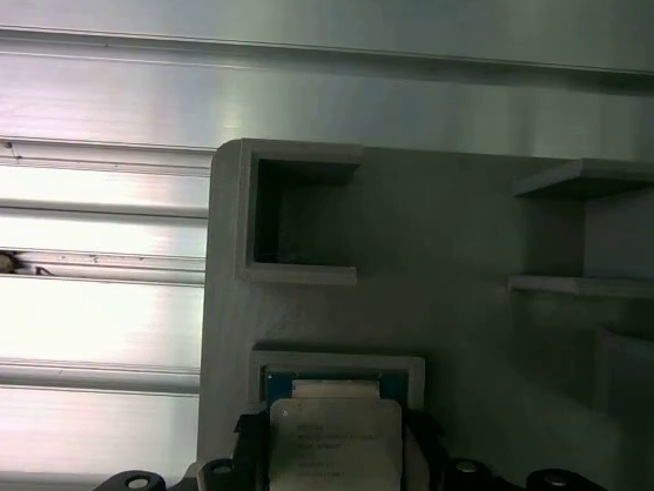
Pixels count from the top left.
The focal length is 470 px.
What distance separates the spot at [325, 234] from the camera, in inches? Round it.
roughly 6 inches
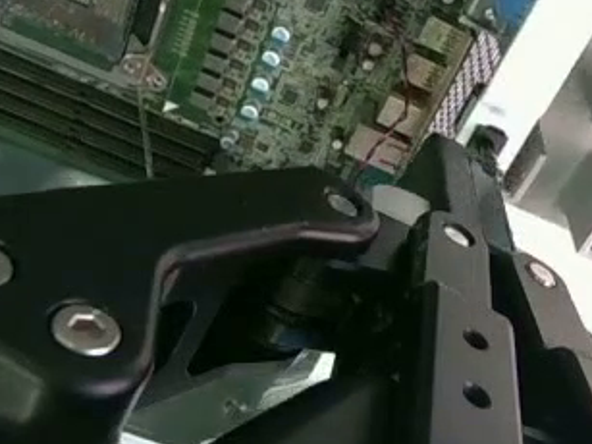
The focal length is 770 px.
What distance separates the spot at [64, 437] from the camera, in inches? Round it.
roughly 3 inches
